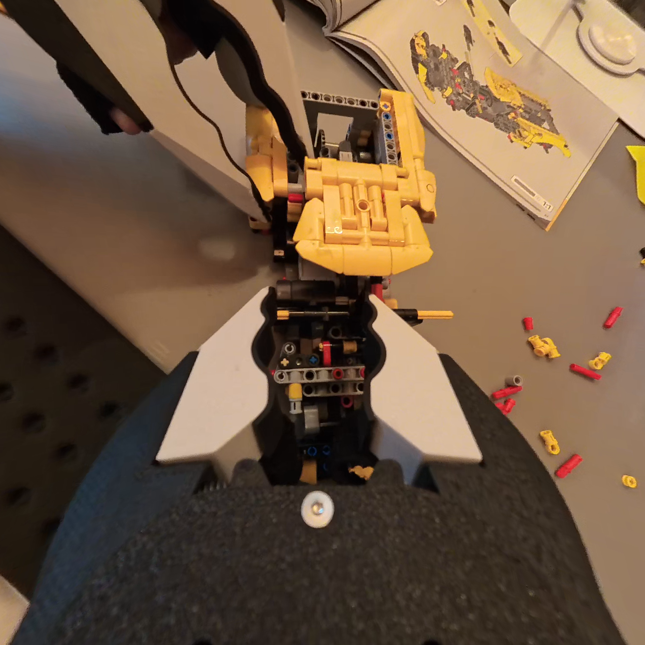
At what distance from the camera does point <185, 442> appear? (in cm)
The camera is 6.5 cm from point <185, 442>.
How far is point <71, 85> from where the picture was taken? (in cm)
Depth: 11.4 cm.
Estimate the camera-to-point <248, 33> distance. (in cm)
About 11.8 cm from the camera.
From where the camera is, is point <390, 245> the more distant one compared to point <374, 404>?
Yes
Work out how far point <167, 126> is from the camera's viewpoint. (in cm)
Roughly 11.4 cm from the viewpoint.
